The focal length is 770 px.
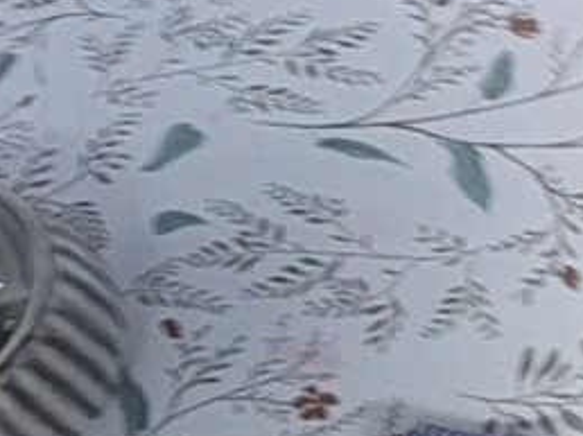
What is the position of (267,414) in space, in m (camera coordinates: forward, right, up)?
(0.274, -0.008, -0.071)

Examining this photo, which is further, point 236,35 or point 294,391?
point 236,35

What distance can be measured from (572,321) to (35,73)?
0.922 feet

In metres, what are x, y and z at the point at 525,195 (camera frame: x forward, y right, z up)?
(0.303, 0.095, 0.008)

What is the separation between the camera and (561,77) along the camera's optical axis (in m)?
0.329

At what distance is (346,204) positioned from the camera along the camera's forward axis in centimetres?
31.3

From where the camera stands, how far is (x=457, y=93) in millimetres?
333

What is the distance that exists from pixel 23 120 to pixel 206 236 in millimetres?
120

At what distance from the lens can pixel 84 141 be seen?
0.348 metres

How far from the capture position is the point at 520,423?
259mm

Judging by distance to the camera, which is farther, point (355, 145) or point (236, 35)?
point (236, 35)

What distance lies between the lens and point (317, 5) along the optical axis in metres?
0.372

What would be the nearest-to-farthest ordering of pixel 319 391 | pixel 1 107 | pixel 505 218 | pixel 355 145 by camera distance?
pixel 319 391 < pixel 505 218 < pixel 355 145 < pixel 1 107

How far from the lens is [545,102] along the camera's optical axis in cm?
32.4

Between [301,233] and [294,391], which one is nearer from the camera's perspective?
[294,391]

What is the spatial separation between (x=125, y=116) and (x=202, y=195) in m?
0.061

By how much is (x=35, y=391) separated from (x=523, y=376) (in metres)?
0.167

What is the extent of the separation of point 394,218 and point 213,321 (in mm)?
82

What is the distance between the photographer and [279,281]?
300mm

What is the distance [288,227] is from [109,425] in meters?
0.106

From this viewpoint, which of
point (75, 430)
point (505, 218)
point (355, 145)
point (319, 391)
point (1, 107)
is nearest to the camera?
point (75, 430)

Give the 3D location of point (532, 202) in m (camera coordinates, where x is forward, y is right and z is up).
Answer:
(0.301, 0.097, 0.005)

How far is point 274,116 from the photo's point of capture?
1.119 ft
